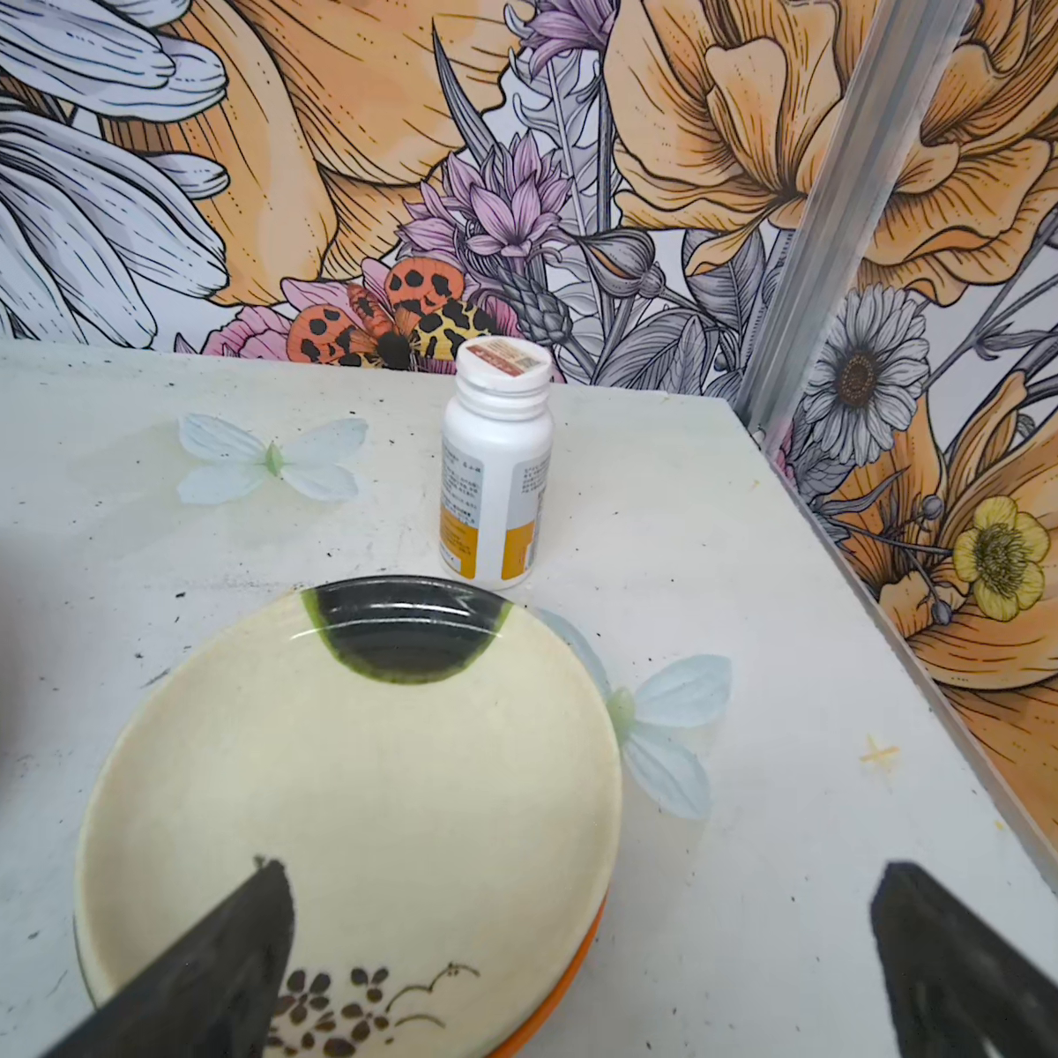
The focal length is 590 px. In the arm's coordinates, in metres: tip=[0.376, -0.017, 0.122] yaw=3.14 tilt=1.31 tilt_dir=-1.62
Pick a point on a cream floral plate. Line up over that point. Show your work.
Cream floral plate: at (382, 740)
Spot straight below the gripper: (526, 1025)
Offset right in the picture ≈ -0.053 m
Offset up in the picture ≈ 0.078 m
Picture right, in the arm's axes = (cos(yaw), sin(yaw)) = (cos(3.14), sin(3.14)) = (-1.000, 0.002)
Picture up, in the arm's axes = (-sin(yaw), cos(yaw)) = (-0.002, -1.000)
Move = offset right × picture right + offset up × picture up = -0.053 × (-1.000, 0.002) + 0.078 × (-0.002, -1.000) = (0.053, -0.078) m
Target = tip + move = (0.376, -0.017) + (0.053, -0.078) = (0.429, -0.095) m
Distance to move = √(0.053² + (-0.078)²) = 0.094 m
Lined up already (within 0.02 m)? 0.094 ≥ 0.02, so no
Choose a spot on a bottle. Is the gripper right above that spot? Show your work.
Bottle: at (499, 428)
Spot straight below the gripper: (526, 1025)
Offset right in the picture ≈ -0.027 m
Offset up in the picture ≈ 0.181 m
Picture right, in the arm's axes = (cos(yaw), sin(yaw)) = (cos(3.14), sin(3.14)) = (-1.000, 0.002)
Picture up, in the arm's axes = (-sin(yaw), cos(yaw)) = (-0.002, -1.000)
Move = offset right × picture right + offset up × picture up = -0.027 × (-1.000, 0.002) + 0.181 × (-0.002, -1.000) = (0.027, -0.181) m
Target = tip + move = (0.376, -0.017) + (0.027, -0.181) = (0.403, -0.198) m
Distance to move = √(0.027² + (-0.181)²) = 0.183 m
Lined up (within 0.02 m)? 0.183 ≥ 0.02, so no
